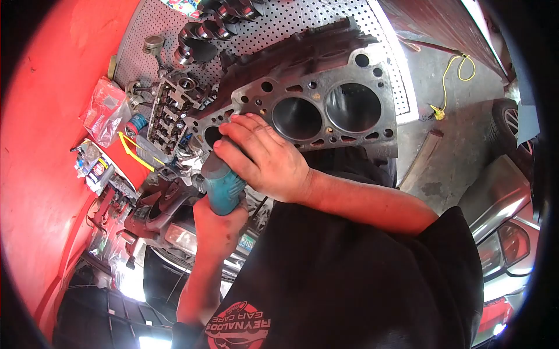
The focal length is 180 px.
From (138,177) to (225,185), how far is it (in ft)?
3.628

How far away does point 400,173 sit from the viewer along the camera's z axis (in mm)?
1270

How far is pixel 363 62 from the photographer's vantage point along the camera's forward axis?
0.145 m

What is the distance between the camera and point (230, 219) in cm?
22.6

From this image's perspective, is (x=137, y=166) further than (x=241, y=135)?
Yes

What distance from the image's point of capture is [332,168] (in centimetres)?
41.2

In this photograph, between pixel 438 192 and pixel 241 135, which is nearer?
pixel 241 135

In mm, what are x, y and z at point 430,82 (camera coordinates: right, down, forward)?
(933, -581, 627)

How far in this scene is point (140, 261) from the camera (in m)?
2.049

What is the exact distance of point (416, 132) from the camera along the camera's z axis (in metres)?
0.932

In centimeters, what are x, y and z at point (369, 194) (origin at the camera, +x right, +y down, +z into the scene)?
(14.1, 2.0, 23.6)

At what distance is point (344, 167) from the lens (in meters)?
0.407

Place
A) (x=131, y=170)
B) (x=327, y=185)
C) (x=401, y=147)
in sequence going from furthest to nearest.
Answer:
(x=401, y=147), (x=131, y=170), (x=327, y=185)

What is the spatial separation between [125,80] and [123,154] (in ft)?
1.394

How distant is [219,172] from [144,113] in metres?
0.831

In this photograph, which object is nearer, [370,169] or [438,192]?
[370,169]

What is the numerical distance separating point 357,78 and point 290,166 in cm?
14.1

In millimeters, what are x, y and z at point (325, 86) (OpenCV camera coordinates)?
(63, -112, 187)

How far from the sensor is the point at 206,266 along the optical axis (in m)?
0.222

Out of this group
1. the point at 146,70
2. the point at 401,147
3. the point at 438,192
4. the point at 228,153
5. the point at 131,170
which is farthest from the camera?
the point at 438,192

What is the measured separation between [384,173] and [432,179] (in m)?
1.404

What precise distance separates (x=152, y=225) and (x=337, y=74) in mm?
2242

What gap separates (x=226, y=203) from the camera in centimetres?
22.0
